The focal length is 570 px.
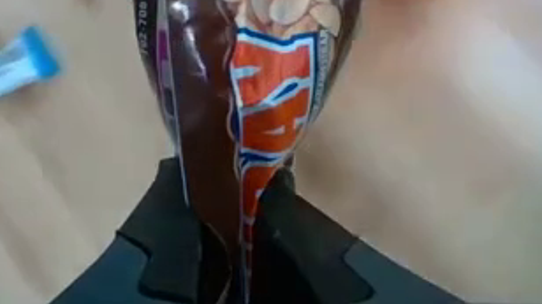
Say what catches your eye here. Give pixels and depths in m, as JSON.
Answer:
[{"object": "brown bar", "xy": [256, 51], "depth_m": 0.084}]

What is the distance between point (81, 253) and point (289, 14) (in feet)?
0.880

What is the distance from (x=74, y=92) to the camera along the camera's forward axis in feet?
1.096

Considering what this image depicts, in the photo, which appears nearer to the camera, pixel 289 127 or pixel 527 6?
pixel 289 127

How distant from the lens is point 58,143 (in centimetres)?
32.8

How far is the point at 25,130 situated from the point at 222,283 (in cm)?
27.9

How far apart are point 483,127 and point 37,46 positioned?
0.868 ft

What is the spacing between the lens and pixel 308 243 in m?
0.077

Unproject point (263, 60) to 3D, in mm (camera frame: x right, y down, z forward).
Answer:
(-1, -14, 85)

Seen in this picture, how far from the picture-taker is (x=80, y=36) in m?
0.341

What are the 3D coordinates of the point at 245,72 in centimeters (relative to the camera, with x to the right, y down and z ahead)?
(-0.4, -1.2, 8.5)

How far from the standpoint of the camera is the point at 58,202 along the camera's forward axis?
0.321 meters

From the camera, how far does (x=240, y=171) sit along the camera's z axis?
88 millimetres

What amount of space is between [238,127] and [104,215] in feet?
0.838

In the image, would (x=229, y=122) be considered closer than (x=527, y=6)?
Yes

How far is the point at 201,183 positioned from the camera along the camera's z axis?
8.7 centimetres

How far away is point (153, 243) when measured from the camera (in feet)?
0.240

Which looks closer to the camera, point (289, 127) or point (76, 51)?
point (289, 127)
